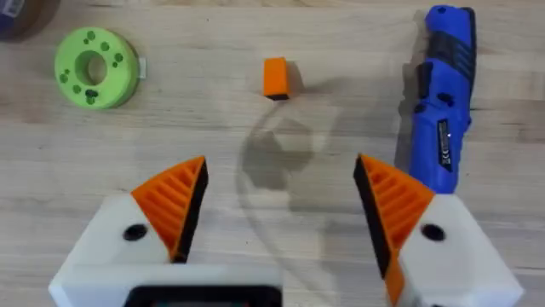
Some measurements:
closest to cam between the blue screwdriver seen at (443, 95) and the surface at (37, 48)? Reply in plain English.

Of the blue screwdriver seen at (443, 95) and the surface at (37, 48), the lower depth value goes to the blue screwdriver seen at (443, 95).

Give the depth of the surface at (306, 165) relative to the camera. [meters] Reply in plain English.

The surface at (306, 165) appears at a camera distance of 0.353 m.

Compute the depth of the surface at (375, 290) in camera coordinates. [meters] Reply in plain English.

The estimated depth of the surface at (375, 290) from the camera is 0.364 m.

